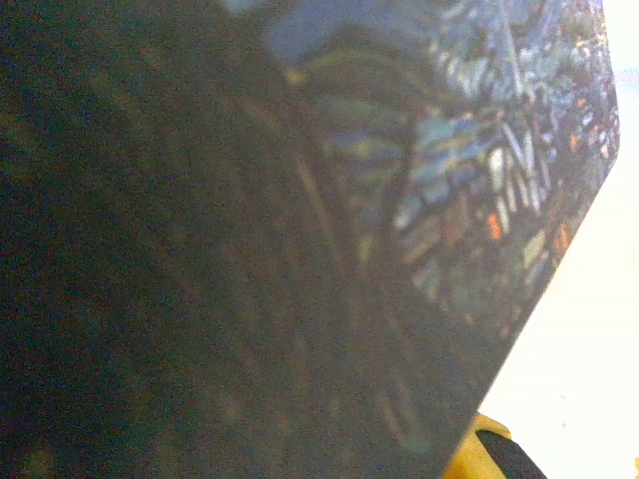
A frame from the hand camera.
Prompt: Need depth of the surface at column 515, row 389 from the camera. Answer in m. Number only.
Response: 0.356

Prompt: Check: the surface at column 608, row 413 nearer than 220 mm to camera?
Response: no

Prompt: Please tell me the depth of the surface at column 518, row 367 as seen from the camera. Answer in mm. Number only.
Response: 374

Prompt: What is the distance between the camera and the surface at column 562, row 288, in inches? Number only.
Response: 19.9

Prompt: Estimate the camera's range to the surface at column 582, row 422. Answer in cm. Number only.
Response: 51.5

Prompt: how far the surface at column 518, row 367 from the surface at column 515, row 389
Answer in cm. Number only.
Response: 2.6

